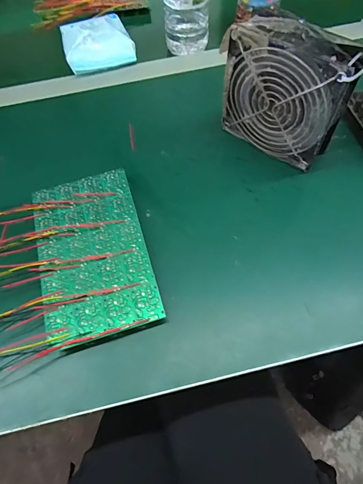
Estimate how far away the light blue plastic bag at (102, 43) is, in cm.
46.8
